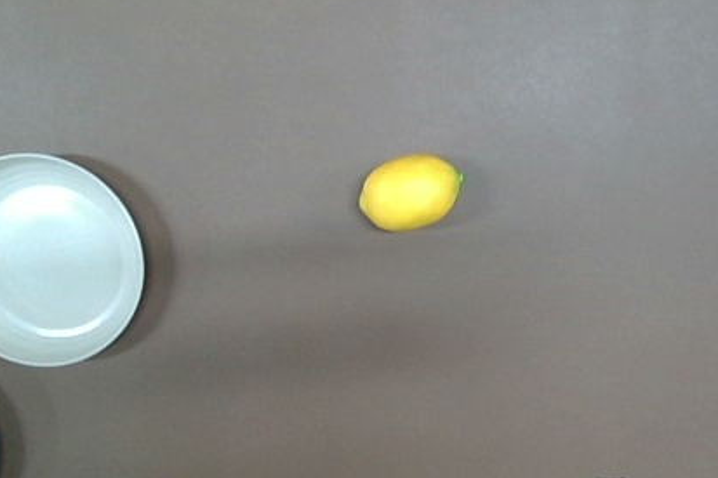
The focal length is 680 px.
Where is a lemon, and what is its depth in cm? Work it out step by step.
Pixel: (411, 192)
Edges: (362, 192), (458, 192)
Size in pixels = 458 - 362 = 96 px
Real size ~ 8.1 cm
Depth = focal length * real size / size in pixels = 680 * 8.1 / 96 = 57.4 cm
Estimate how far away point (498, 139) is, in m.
0.609
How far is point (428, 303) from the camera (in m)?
0.634
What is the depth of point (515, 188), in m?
0.615
